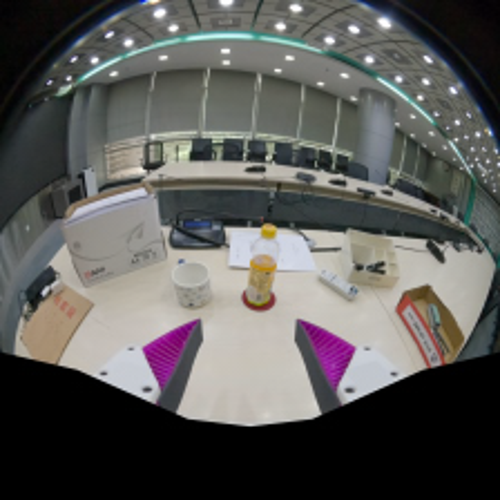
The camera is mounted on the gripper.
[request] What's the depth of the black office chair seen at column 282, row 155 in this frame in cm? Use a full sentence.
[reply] In this image, the depth of the black office chair seen at column 282, row 155 is roughly 432.6 centimetres.
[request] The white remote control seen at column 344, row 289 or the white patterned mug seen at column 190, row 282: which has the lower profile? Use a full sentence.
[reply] The one that's less tall is the white remote control.
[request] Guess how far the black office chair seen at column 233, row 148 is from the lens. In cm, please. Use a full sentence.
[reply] The distance from the camera to the black office chair seen at column 233, row 148 is 410.6 centimetres.
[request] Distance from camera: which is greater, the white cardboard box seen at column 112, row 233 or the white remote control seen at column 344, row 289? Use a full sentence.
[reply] Comparing the white remote control seen at column 344, row 289 and the white cardboard box seen at column 112, row 233, the more distant object is the white remote control.
